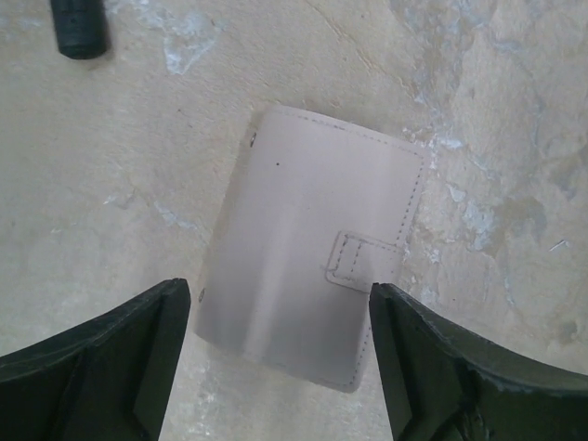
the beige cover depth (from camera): 16.1 cm
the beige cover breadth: 7.4 cm
